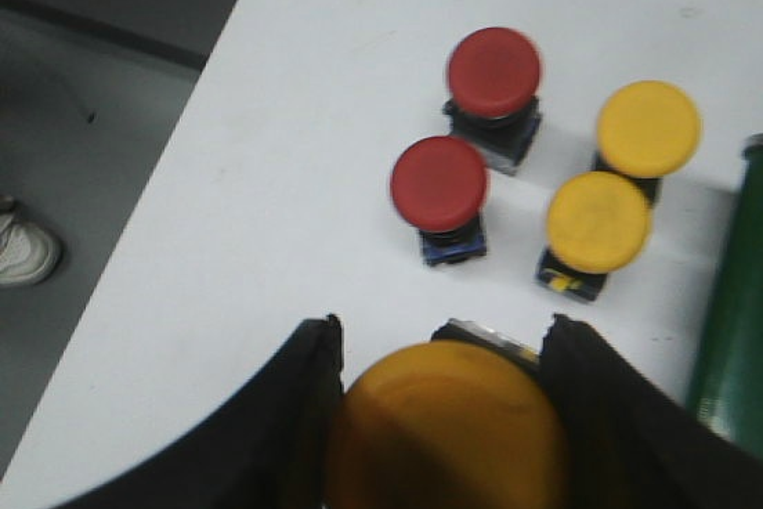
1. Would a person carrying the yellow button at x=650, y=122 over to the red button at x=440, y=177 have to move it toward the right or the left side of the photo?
left
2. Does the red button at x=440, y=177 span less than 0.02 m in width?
no
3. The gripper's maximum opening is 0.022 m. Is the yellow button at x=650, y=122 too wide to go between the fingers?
yes
